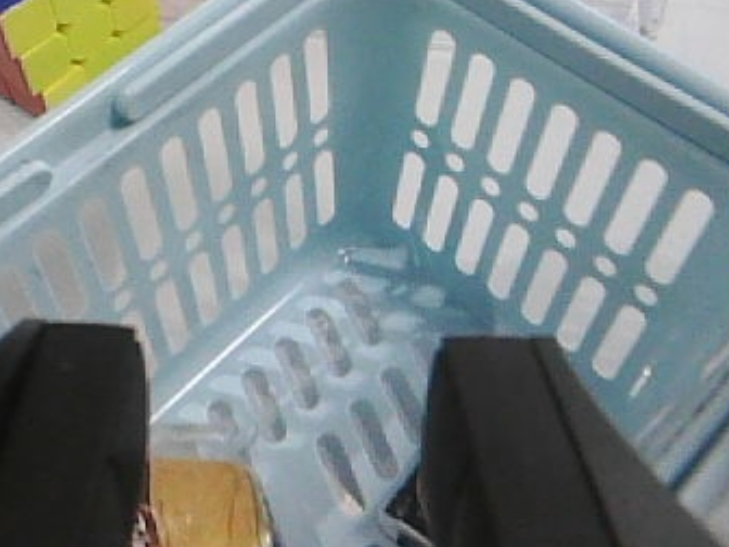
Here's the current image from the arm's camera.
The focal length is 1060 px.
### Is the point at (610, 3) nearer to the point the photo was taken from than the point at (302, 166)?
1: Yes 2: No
2

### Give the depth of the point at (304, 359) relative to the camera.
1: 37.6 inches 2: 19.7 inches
2

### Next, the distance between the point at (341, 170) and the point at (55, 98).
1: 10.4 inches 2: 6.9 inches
2

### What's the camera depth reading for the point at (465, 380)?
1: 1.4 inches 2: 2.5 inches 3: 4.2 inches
3

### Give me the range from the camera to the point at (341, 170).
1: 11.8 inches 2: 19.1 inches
2

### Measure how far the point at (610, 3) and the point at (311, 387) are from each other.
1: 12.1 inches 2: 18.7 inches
1

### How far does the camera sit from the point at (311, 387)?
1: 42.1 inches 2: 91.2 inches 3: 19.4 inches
3

